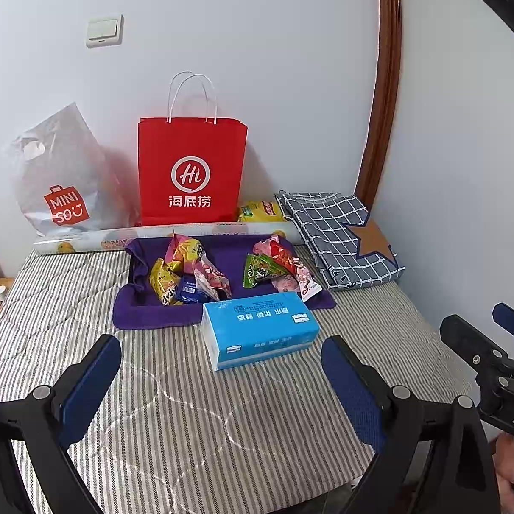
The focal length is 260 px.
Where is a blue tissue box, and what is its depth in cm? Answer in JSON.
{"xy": [243, 331], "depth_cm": 33.7}
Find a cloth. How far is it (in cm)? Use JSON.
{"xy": [335, 224], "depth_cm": 64.4}
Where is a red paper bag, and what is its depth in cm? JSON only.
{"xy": [191, 161], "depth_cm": 52.4}
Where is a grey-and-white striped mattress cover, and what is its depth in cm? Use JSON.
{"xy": [182, 440], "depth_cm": 25.9}
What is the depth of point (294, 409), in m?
0.302
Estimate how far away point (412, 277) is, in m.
0.615
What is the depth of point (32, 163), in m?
0.385
